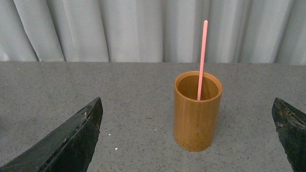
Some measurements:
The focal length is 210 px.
20 inches forward along the gripper axis — would that still leave it short of the holder at column 197, row 112?

no

how far is the holder at column 197, row 112 off the gripper centerline, left or right?

right by 1.6 inches

